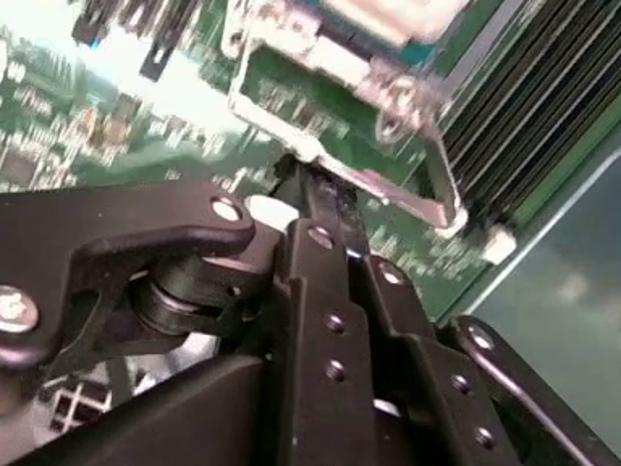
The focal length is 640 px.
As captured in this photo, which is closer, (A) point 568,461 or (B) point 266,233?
(A) point 568,461

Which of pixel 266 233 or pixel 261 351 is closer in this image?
pixel 261 351

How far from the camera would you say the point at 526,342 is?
0.212 metres

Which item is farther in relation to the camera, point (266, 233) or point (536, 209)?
point (536, 209)

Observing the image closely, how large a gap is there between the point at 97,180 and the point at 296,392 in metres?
0.159

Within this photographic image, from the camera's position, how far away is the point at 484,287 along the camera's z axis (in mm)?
240

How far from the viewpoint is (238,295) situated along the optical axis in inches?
4.58

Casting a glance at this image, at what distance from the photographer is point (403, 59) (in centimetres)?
19.4

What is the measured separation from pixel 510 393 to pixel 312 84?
12.1cm

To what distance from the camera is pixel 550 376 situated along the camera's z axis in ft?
0.642

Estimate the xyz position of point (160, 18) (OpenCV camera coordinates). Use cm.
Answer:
(-4.4, -6.3, 18.6)

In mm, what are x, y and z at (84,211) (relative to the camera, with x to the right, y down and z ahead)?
(-34, -3, 94)

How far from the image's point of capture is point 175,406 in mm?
76

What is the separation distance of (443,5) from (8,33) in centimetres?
12.9

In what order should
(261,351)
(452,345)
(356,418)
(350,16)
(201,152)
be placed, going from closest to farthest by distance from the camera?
(356,418)
(261,351)
(452,345)
(350,16)
(201,152)

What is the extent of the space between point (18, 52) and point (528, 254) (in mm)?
182

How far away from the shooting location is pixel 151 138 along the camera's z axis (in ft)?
0.685

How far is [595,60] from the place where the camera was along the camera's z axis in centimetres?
20.0

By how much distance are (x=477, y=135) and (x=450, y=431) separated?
0.144 meters

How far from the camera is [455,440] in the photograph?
0.085 metres

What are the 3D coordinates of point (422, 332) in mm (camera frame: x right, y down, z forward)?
(20, 18, 115)

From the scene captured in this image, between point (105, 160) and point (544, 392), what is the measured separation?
155 millimetres

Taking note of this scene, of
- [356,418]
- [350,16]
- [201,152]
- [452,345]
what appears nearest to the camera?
[356,418]
